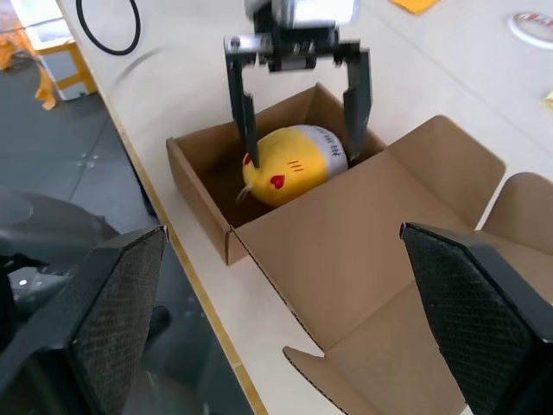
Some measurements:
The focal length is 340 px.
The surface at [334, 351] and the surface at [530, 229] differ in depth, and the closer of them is the surface at [334, 351].
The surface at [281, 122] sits 0.32 metres from the camera.
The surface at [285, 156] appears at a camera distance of 0.26 metres.
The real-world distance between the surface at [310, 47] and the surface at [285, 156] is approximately 0.08 metres.
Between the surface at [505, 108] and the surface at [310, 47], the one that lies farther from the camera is the surface at [505, 108].
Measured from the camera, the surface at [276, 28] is 0.21 metres away.
